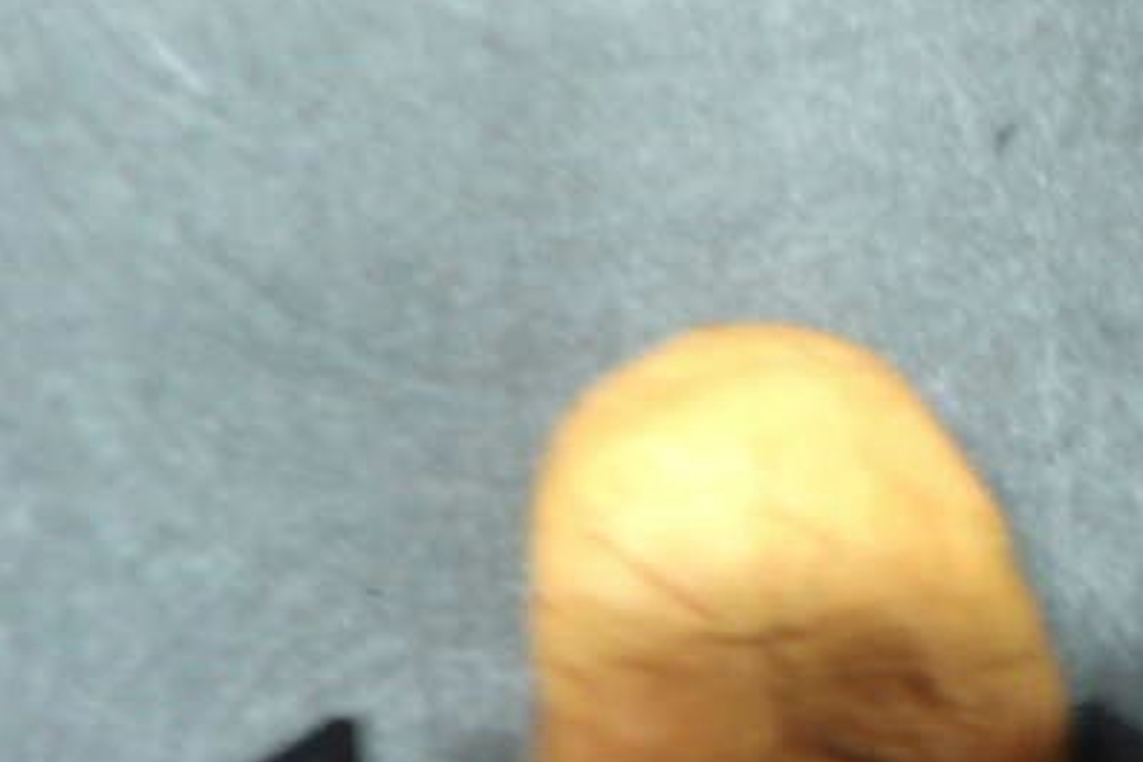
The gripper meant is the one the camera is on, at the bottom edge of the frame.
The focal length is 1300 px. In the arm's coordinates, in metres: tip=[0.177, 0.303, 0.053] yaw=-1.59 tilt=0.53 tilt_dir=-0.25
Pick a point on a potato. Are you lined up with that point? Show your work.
Potato: pixel (789, 737)
Spot straight below the gripper: (723, 755)
Gap right in the image ≈ 0.004 m
Gap up in the image ≈ 0.003 m
Image right, in the arm's axes = (cos(yaw), sin(yaw)) = (cos(-1.59), sin(-1.59)) = (-0.019, -1.000)
Image up, in the arm's axes = (-sin(yaw), cos(yaw)) = (1.000, -0.019)
Move = gap right × image right + gap up × image up = 0.004 × (-0.019, -1.000) + 0.003 × (1.000, -0.019) = (0.003, -0.004) m
Goal = tip + move = (0.177, 0.303) + (0.003, -0.004) = (0.180, 0.299) m
Length of the move = √(0.003² + (-0.004)²) = 0.005 m
Lined up (within 0.02 m)? 0.005 < 0.02, so yes
